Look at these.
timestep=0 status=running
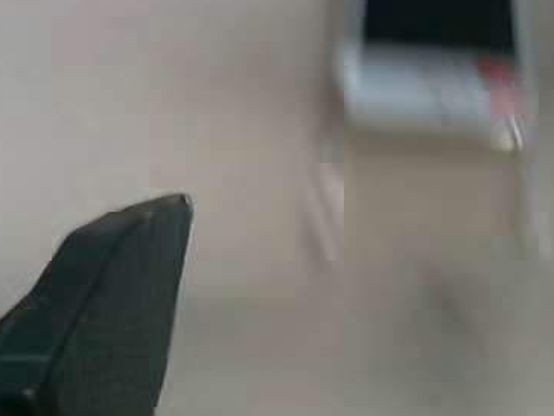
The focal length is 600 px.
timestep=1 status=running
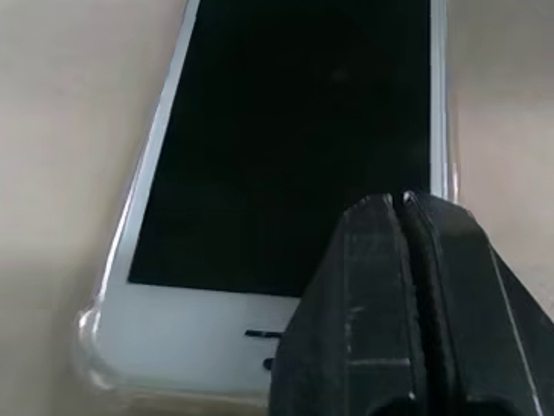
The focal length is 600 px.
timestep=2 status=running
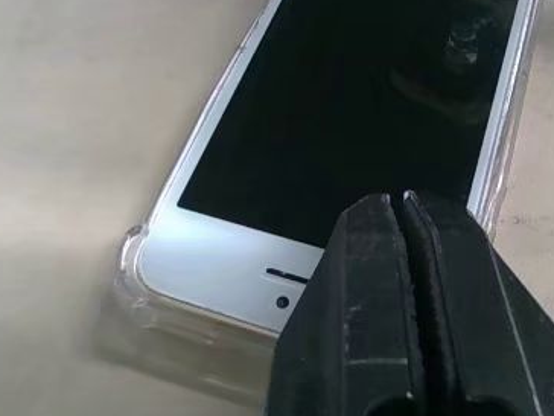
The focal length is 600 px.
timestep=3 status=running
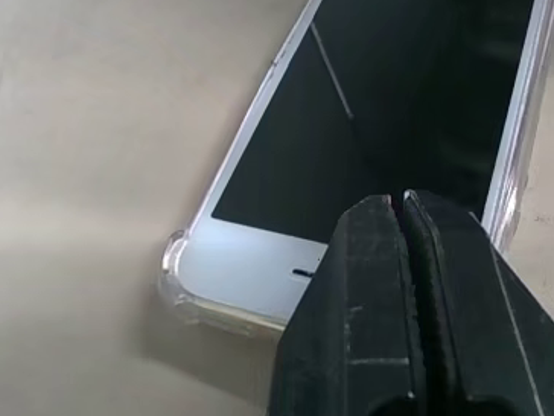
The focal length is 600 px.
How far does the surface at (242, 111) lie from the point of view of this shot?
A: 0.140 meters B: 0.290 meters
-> A
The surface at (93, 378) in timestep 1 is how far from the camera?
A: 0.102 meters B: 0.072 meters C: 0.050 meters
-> A
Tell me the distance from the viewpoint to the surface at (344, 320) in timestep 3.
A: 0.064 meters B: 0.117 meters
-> A
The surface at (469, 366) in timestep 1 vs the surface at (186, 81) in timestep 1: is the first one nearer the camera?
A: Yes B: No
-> A
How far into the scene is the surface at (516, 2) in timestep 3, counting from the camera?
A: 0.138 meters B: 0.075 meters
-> A
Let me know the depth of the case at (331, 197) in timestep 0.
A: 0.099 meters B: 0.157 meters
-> B
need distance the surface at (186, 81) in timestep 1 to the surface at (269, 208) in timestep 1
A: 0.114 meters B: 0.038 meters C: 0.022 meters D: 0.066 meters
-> B
